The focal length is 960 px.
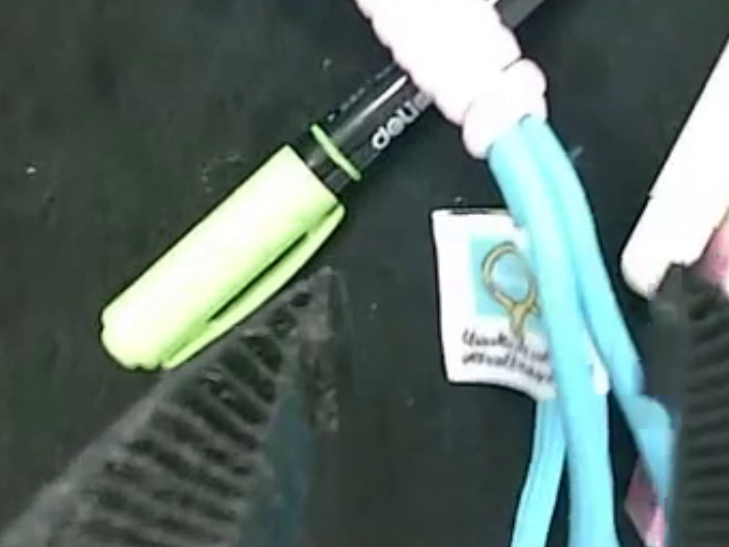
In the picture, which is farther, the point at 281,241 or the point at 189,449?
the point at 281,241

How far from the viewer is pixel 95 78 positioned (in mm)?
158

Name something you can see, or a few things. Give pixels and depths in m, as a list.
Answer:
- small white label (496, 329): 0.162 m
- green marker (232, 249): 0.153 m

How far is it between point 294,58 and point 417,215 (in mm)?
33

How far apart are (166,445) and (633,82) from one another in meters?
0.098

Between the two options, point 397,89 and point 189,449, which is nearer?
point 189,449

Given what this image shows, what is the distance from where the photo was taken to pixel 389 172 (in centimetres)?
16.1

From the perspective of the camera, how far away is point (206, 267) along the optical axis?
153 mm

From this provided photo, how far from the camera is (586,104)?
16.0 centimetres

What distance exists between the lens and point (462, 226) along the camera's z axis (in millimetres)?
160

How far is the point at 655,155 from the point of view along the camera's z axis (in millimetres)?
162

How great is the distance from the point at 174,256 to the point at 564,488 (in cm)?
7.7

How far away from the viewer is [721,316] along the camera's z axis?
0.116 metres

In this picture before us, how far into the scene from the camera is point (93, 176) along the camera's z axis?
0.526ft

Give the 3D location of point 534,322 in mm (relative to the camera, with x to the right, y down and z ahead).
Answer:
(28, 8, 160)

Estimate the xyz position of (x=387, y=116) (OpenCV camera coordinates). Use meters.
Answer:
(0.003, -0.025, 0.152)

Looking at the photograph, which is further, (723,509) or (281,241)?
(281,241)

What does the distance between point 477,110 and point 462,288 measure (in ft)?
0.120
